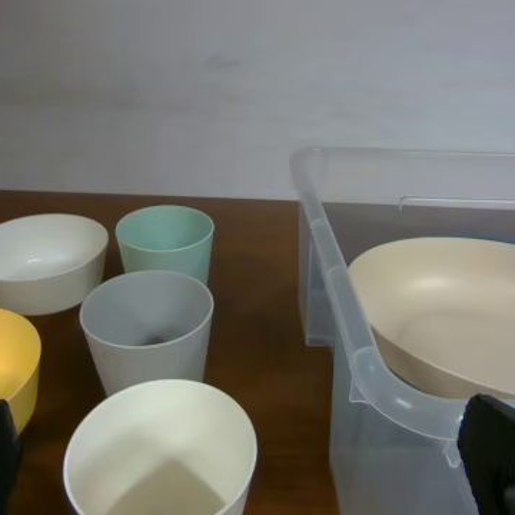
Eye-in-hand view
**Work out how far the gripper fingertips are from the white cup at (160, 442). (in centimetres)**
15.3 centimeters

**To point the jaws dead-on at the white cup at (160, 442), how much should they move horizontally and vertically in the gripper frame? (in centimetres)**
4.1 centimeters left, 11.2 centimeters down

